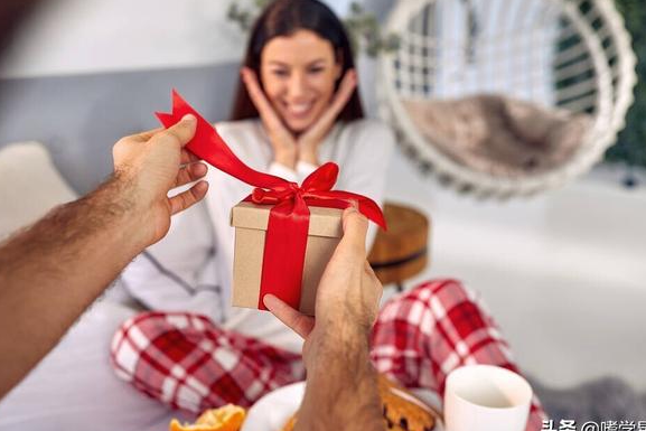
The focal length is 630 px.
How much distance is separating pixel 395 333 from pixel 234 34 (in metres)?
1.05

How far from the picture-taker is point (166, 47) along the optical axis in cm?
165

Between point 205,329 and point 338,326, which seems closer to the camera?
point 338,326

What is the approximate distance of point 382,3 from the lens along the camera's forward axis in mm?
2910

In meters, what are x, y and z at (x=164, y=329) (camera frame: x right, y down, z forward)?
(-0.28, 0.20, 1.12)

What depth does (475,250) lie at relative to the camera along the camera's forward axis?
2635 millimetres

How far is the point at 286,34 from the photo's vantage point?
132cm

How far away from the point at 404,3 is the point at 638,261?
1.40m

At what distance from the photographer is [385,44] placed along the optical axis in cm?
207

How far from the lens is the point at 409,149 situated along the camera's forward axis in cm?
241

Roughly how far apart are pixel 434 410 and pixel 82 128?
1060 mm

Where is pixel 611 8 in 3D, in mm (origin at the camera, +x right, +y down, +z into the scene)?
(1203, -863, 2626)

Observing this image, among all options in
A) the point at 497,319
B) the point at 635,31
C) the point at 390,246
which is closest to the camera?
the point at 390,246

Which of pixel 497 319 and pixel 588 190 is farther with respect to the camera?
pixel 588 190

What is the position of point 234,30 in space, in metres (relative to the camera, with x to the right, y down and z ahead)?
(-0.25, -0.53, 1.80)

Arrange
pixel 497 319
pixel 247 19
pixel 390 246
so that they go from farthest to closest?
pixel 497 319, pixel 247 19, pixel 390 246

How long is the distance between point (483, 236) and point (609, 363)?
1.03 m

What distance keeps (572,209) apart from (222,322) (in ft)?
7.66

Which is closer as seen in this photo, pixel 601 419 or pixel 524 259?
pixel 601 419

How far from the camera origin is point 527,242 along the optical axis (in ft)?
8.96

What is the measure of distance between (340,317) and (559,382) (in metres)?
1.35

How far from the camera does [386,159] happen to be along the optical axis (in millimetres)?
1460

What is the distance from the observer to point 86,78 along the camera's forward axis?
148 centimetres
